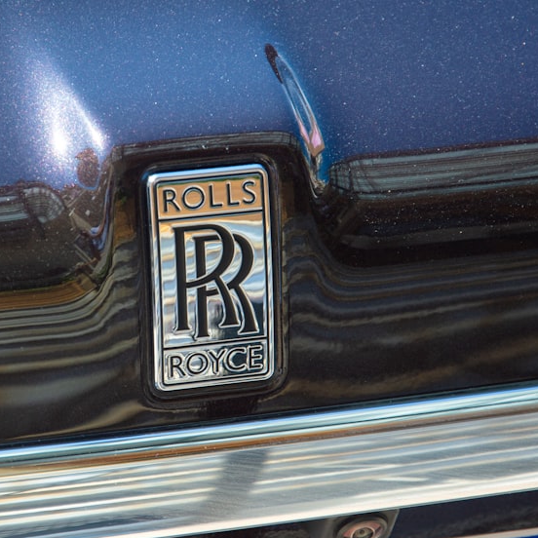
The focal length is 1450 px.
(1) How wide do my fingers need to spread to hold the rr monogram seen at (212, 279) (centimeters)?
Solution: 2.2
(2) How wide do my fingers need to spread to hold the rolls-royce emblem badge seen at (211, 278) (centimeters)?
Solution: 3.5
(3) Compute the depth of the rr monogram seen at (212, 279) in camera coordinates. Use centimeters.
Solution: 42.5
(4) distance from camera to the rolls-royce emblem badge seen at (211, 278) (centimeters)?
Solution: 42.5
